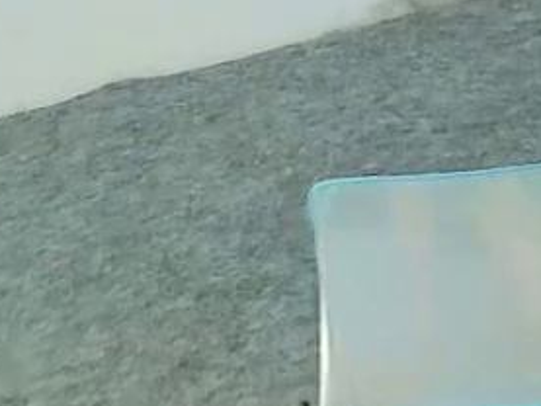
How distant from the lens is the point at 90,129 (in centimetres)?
37.1

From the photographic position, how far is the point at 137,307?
0.281 meters

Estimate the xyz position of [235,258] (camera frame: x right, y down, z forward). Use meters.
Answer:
(-0.011, 0.018, 0.284)

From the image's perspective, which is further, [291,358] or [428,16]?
[428,16]

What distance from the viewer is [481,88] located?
313 millimetres

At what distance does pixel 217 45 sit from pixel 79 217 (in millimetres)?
105

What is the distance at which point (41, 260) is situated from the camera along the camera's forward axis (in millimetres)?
315

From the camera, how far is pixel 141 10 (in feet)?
1.247

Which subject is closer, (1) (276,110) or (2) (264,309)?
(2) (264,309)

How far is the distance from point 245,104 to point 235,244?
0.081m

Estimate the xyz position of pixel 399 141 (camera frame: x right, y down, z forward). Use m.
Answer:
(0.044, -0.022, 0.305)

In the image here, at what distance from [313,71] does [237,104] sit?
0.108 feet

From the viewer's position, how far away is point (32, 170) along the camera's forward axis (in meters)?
0.360

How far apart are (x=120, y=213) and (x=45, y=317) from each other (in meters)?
0.048

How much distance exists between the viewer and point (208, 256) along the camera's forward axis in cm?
28.9

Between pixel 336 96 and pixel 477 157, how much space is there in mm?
70

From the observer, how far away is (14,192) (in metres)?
0.353

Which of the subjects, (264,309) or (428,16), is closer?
(264,309)

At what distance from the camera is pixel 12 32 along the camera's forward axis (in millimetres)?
384

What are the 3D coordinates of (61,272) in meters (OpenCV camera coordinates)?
(-0.069, 0.024, 0.307)

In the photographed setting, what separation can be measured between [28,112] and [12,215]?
70mm
